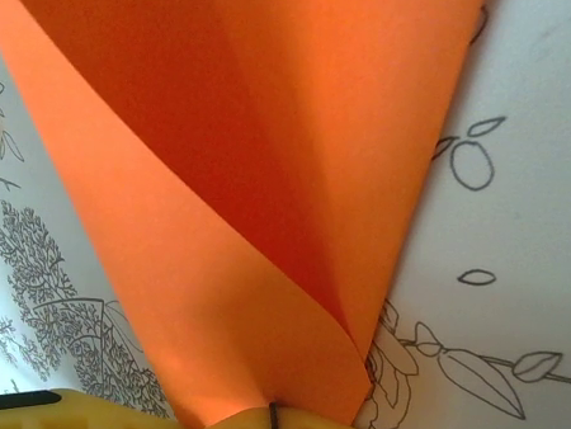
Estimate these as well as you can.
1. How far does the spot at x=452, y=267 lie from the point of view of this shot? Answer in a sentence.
Relative to the camera, the spot at x=452, y=267 sits at a depth of 0.061 m.
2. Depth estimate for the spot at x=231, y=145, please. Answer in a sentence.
The camera's distance to the spot at x=231, y=145 comes out to 0.069 m.
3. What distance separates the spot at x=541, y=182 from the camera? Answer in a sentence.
From where the picture was taken, the spot at x=541, y=182 is about 0.052 m away.
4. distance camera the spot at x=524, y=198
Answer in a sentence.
Along the camera's viewing axis, the spot at x=524, y=198 is 0.053 m out.
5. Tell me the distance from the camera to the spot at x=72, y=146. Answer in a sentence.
In camera coordinates, the spot at x=72, y=146 has a depth of 0.075 m.
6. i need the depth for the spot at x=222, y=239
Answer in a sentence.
The camera is separated from the spot at x=222, y=239 by 0.073 m.
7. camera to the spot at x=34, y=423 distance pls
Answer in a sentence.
The z-distance from the camera to the spot at x=34, y=423 is 0.107 m.
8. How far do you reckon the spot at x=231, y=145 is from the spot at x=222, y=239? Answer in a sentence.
The estimated distance from the spot at x=222, y=239 to the spot at x=231, y=145 is 0.014 m.
